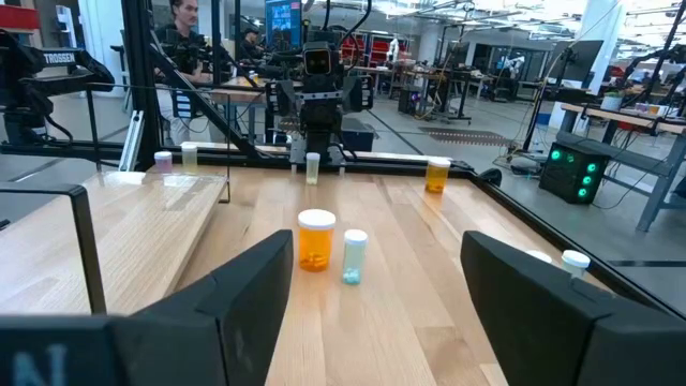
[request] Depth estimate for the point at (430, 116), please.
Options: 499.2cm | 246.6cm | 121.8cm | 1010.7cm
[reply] 499.2cm
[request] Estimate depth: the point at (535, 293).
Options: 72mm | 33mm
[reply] 72mm
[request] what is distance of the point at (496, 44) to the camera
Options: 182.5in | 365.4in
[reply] 182.5in
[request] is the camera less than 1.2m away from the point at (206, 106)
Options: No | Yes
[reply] Yes
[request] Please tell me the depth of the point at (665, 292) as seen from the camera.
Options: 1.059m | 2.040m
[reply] 2.040m
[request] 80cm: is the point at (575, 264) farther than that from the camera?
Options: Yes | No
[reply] No
